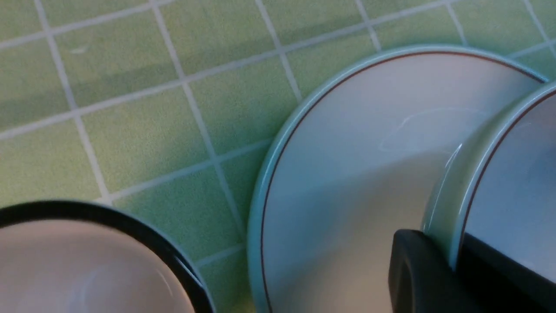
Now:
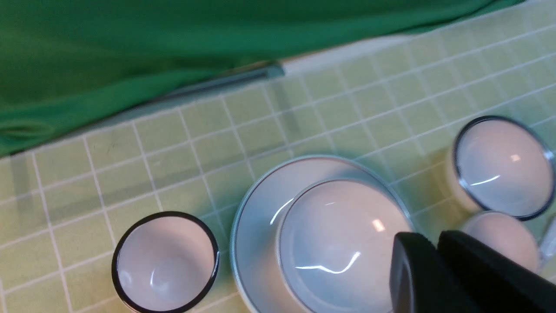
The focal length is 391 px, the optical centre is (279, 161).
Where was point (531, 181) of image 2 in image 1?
out of view
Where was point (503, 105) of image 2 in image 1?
out of view
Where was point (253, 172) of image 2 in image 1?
[294, 78]
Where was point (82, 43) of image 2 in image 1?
out of view
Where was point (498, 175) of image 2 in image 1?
out of view
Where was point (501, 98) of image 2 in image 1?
out of view
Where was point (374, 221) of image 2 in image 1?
out of view
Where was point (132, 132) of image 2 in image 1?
out of view
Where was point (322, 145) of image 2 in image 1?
[438, 26]
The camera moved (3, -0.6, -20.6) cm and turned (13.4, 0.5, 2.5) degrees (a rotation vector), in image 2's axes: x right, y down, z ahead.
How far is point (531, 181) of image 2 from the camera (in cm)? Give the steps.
Match in image 1: out of view, so can't triangulate
Estimated depth ≈ 40.1 cm
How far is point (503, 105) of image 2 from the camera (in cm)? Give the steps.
Match in image 1: out of view, so can't triangulate
Estimated depth ≈ 47.2 cm
